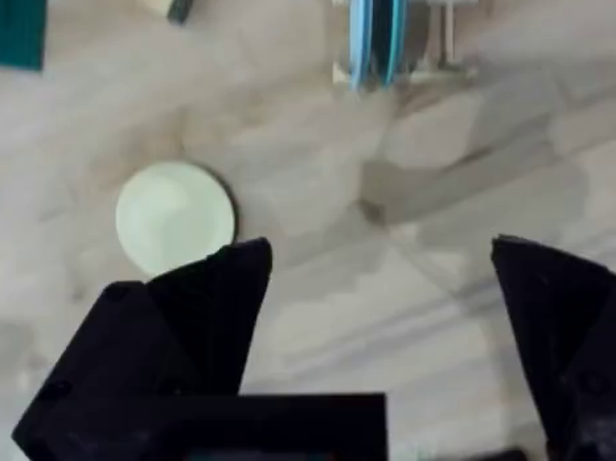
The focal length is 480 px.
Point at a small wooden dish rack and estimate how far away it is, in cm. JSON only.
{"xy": [446, 33], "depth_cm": 42.5}
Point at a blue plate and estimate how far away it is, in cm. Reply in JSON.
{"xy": [362, 33], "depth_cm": 33.1}
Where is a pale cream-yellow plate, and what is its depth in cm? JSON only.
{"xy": [176, 217], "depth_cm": 46.2}
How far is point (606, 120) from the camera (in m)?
0.428
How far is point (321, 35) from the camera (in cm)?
43.8
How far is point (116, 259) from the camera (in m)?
0.473
